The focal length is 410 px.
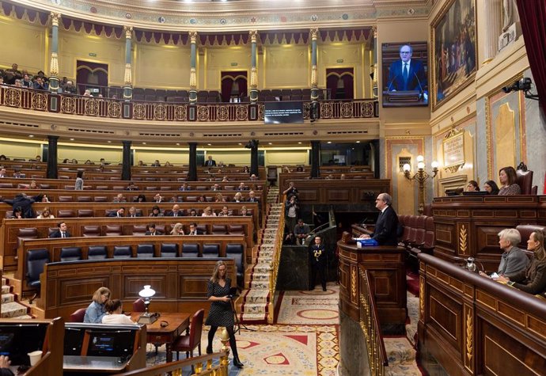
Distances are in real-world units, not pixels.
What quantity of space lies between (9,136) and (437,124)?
15954 millimetres

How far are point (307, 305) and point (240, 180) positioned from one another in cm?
730

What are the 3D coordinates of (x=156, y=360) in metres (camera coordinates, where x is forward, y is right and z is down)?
(5.79, -1.64, 2.43)

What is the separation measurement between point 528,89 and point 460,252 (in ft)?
11.0

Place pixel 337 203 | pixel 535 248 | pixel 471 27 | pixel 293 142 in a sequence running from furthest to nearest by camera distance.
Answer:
pixel 293 142 > pixel 337 203 > pixel 471 27 > pixel 535 248

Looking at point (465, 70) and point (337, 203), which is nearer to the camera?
point (465, 70)

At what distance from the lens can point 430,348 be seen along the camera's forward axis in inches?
133

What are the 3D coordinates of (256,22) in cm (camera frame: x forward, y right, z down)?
(1692, -67, -680)

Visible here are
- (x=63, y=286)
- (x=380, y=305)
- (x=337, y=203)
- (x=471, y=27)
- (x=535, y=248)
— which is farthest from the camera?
(x=337, y=203)

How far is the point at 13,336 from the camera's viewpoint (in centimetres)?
283

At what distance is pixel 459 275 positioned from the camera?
8.86 ft

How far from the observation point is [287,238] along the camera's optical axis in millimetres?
11094

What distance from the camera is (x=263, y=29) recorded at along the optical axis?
1688 cm

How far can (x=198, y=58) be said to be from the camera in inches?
773

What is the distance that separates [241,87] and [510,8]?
1336 centimetres

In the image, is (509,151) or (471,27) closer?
(509,151)

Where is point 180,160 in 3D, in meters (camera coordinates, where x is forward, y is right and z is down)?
(19.55, -4.42, -1.32)

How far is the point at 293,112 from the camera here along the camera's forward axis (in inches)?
629

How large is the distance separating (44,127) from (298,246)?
10289mm

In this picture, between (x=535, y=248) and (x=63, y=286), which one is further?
(x=63, y=286)

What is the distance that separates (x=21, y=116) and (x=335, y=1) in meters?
12.3

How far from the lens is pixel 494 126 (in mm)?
8617

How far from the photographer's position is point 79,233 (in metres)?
9.34
